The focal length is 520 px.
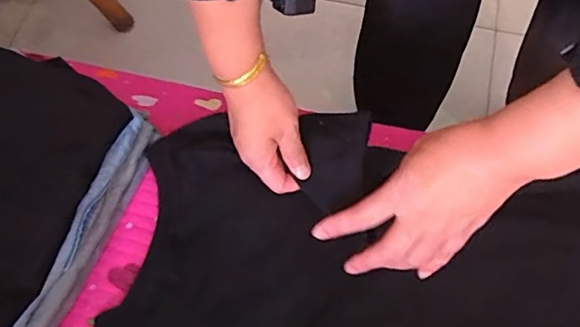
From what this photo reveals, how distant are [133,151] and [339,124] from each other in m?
0.213

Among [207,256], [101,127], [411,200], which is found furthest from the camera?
[207,256]

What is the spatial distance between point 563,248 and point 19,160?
0.542 meters

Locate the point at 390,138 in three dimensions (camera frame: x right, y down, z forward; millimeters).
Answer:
(121, -32, 634)

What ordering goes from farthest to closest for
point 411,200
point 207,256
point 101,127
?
1. point 207,256
2. point 101,127
3. point 411,200

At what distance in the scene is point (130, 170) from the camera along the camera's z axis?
21.23 inches

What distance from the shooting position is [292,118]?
1.475 ft

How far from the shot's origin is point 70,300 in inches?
20.16

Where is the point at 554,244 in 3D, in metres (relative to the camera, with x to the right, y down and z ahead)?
(0.270, 0.082, 0.546)

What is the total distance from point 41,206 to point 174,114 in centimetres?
20.9

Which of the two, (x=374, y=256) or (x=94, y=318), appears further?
(x=94, y=318)

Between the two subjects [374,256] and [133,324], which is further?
[133,324]

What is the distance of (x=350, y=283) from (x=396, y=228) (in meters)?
0.114

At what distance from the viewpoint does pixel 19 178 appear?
47.1 centimetres

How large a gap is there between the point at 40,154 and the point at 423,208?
0.343 metres

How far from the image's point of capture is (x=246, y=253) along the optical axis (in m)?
0.526

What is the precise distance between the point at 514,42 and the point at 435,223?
783 millimetres

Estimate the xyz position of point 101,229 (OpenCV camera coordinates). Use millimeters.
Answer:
(-191, 66, 524)

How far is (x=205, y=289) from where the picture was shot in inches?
20.25

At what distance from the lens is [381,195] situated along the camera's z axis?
418 mm

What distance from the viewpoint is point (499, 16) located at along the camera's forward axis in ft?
3.449

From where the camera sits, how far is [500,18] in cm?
105.8
